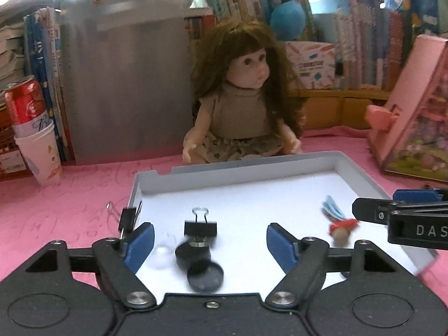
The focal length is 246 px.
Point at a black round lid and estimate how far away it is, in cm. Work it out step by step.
Pixel: (205, 276)
Edges: (186, 276), (224, 276)
Size in pixels = 224 - 186 = 38 px
Actual size: about 3.4 cm
Depth = focal length * actual size / size in pixels = 246 * 3.4 / 38 = 22.0 cm
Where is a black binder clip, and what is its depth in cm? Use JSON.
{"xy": [199, 228], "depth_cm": 24.3}
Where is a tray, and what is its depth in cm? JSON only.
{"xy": [246, 162], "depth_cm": 33.3}
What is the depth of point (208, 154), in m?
0.386
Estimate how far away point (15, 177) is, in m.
0.381
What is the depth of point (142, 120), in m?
0.418
